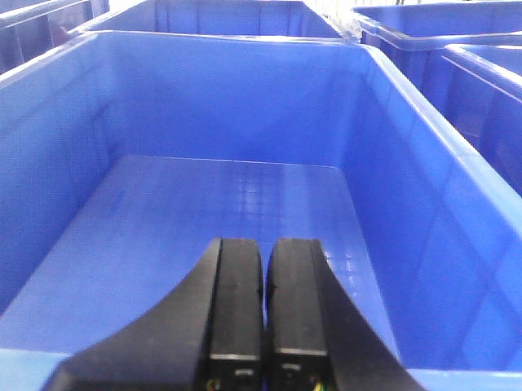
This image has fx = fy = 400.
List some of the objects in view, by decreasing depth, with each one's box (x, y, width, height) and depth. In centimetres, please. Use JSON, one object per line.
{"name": "blue plastic bin", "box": [71, 0, 270, 37], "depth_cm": 91.3}
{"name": "blue plastic bin", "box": [354, 1, 168, 107], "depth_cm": 87.1}
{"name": "blue plastic bin", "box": [0, 32, 522, 359], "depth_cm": 52.2}
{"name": "blue plastic bin", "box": [441, 45, 81, 150], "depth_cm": 43.0}

